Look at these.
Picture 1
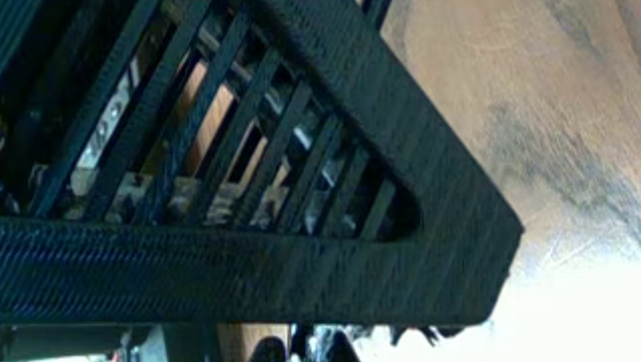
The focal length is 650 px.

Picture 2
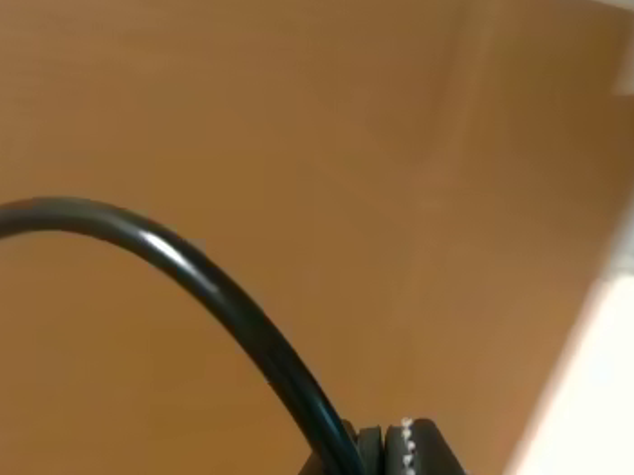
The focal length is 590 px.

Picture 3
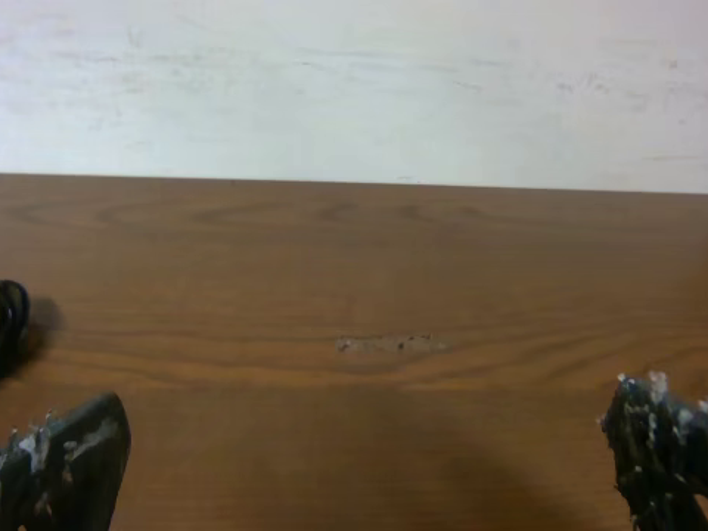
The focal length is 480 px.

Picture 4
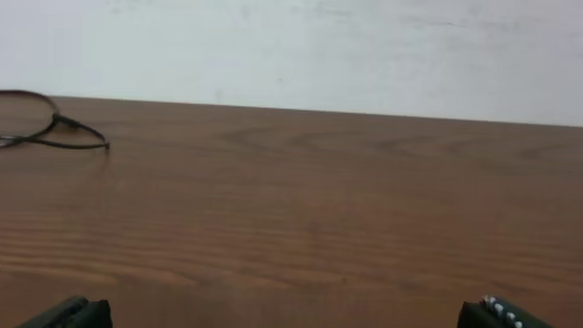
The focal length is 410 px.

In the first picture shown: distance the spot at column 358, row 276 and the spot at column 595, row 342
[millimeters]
Roughly 112 millimeters in a straight line.
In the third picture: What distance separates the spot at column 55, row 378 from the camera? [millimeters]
About 315 millimeters from the camera.
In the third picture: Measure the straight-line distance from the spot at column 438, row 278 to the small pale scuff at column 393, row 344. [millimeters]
roughly 106 millimeters
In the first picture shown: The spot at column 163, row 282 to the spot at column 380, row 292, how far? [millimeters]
26 millimeters or so.
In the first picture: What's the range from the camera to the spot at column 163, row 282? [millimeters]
Somewhere near 62 millimeters.
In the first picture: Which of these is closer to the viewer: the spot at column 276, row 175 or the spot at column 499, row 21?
I'd say the spot at column 276, row 175.
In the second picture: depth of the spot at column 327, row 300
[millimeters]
The spot at column 327, row 300 sits about 450 millimeters away.
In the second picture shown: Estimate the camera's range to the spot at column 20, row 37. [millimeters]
That's 314 millimeters.
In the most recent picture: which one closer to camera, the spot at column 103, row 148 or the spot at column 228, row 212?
The closer one is the spot at column 228, row 212.
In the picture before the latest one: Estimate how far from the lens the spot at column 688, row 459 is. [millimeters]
73 millimeters or so.
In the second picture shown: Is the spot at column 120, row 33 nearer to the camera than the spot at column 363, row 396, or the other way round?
Closer: the spot at column 120, row 33
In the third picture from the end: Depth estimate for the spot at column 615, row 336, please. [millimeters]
Around 564 millimeters.
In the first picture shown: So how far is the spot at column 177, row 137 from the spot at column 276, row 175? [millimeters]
Looks like 13 millimeters.
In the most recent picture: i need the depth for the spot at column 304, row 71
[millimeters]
I'd say 586 millimeters.
